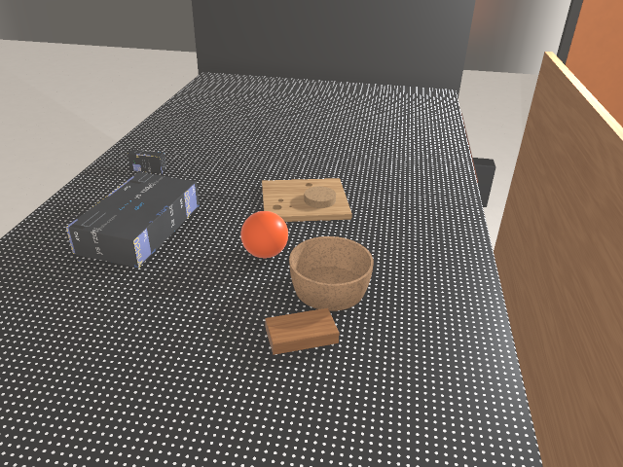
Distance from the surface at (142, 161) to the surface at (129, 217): 24.6 centimeters
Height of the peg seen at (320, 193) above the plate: 1.3 centimeters
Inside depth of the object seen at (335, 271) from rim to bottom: 4.4 centimeters
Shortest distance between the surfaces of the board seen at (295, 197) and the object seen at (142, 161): 19.2 centimeters
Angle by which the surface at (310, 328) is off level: 0 deg
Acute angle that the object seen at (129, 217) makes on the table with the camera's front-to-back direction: 16 deg
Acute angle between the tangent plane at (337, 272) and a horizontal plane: 1 deg
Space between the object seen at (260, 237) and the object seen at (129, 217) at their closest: 11.9 centimeters
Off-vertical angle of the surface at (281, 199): 89 deg
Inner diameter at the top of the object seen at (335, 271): 10.1 centimeters
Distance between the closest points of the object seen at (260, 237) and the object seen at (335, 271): 3.2 centimeters
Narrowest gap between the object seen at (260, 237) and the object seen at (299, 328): 12.1 centimeters
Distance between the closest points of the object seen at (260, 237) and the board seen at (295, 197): 5.7 centimeters
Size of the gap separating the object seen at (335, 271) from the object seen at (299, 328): 1.0 centimeters
